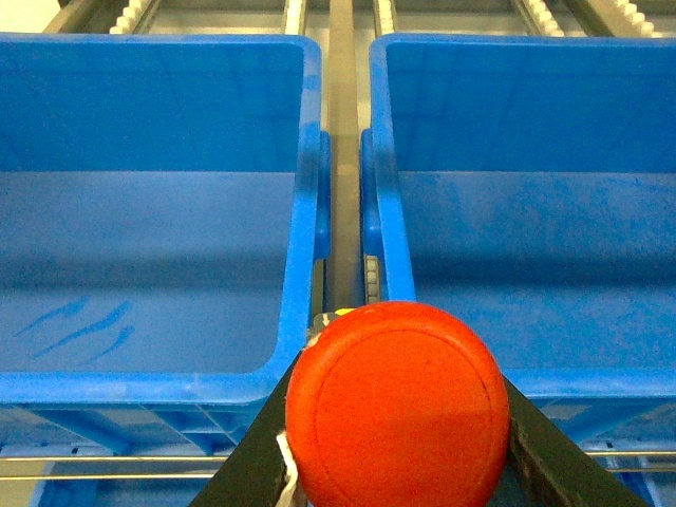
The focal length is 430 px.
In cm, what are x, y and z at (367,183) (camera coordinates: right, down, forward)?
(1.4, -5.7, 29.4)

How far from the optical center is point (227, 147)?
453mm

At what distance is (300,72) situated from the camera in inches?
14.95

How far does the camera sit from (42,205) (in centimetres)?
45.9

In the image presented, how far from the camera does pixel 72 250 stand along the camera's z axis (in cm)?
42.9

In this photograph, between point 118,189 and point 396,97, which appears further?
point 118,189

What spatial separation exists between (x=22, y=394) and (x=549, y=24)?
90.1 cm

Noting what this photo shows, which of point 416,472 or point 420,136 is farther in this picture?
point 420,136

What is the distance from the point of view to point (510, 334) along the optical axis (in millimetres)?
389

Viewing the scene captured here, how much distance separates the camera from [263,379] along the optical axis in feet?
0.635

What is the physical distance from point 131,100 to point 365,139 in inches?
9.60

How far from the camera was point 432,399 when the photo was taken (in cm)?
6.7

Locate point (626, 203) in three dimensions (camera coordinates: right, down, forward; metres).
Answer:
(0.317, -0.072, 0.479)

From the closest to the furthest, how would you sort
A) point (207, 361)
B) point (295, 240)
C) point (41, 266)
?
point (295, 240)
point (207, 361)
point (41, 266)

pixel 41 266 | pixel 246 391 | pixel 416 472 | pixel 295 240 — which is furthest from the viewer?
pixel 41 266

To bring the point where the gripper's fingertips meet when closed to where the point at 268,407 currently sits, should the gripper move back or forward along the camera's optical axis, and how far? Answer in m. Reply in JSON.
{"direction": "back", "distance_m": 0.024}

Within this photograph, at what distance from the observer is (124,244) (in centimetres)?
43.3

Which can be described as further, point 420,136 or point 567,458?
point 420,136

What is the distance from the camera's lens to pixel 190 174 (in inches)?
18.93

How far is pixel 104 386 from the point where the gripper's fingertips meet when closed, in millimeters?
149

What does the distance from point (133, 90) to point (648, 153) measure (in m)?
0.546

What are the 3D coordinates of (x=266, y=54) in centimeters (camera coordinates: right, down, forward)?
(-6.9, -18.4, 36.8)

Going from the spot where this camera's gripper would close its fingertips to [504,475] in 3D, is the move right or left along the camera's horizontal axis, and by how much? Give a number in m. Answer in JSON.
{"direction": "right", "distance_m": 0.019}

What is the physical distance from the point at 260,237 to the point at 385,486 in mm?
391

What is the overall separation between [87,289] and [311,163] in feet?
0.883

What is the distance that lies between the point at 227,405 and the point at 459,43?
0.347 meters

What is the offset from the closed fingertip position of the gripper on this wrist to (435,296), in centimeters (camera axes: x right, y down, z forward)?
(7.7, 0.6, 30.8)
